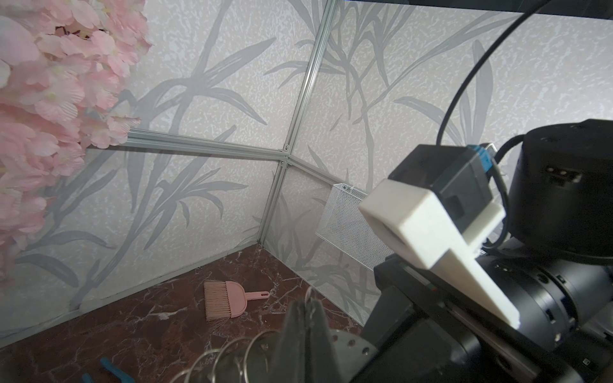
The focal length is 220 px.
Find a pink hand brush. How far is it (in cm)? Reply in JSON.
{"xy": [226, 298], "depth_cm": 63.1}
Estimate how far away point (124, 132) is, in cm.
28.6
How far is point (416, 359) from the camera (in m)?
0.105
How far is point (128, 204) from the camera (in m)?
0.507
